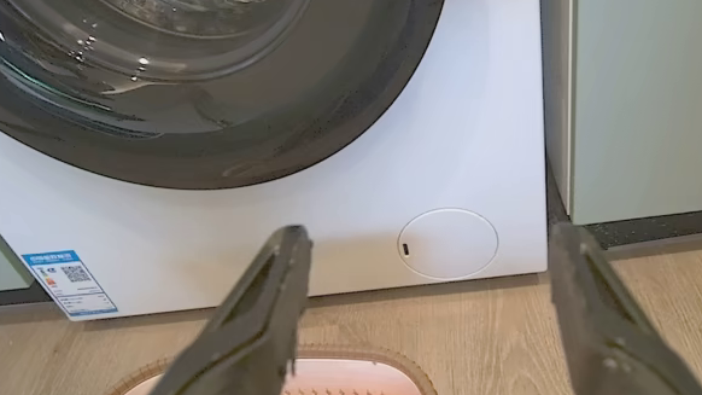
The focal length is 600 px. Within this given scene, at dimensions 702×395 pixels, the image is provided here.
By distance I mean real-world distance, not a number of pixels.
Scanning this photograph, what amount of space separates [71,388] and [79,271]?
141mm

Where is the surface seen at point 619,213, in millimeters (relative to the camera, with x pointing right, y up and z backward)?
(300, -19, -643)

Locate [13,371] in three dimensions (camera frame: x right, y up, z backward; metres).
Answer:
(-0.420, -0.216, -0.809)

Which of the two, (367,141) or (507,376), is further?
(507,376)

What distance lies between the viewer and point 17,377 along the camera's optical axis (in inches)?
31.39

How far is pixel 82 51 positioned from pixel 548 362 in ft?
1.816

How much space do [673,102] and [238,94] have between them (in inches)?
16.40

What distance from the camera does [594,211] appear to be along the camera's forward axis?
2.117ft

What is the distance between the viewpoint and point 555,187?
65.3 cm

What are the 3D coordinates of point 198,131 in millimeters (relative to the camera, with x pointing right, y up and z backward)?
(-139, 61, -560)

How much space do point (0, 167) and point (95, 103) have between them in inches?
6.17

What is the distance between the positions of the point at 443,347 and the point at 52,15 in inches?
20.13

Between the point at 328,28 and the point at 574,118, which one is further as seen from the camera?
the point at 574,118

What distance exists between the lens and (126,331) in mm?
813

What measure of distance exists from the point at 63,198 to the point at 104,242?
0.226 ft

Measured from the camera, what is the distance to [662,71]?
1.728 feet

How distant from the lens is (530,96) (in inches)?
21.20

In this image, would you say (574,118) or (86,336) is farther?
(86,336)

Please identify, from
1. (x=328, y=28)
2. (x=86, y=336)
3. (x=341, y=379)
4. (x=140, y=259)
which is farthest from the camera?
(x=86, y=336)

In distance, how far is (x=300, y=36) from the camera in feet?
1.633

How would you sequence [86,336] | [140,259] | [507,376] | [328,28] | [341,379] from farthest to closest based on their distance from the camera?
[86,336]
[140,259]
[507,376]
[341,379]
[328,28]

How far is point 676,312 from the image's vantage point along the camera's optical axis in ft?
2.102

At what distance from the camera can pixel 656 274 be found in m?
0.684
